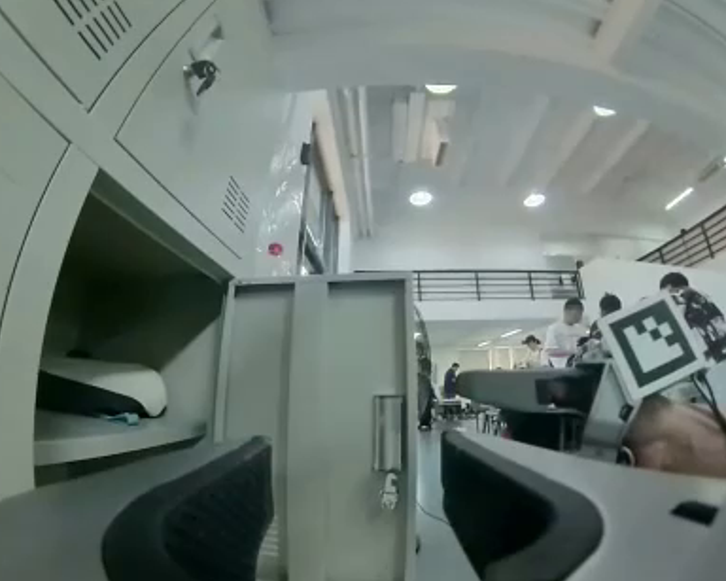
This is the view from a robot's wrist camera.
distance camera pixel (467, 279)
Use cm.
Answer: 682 centimeters
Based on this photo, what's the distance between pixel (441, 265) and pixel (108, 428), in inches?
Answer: 274 inches
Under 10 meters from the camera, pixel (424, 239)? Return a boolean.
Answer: True
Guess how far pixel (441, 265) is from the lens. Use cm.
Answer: 680 centimeters
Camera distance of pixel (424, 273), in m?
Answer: 6.91 meters
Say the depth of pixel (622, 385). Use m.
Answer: 0.14 meters
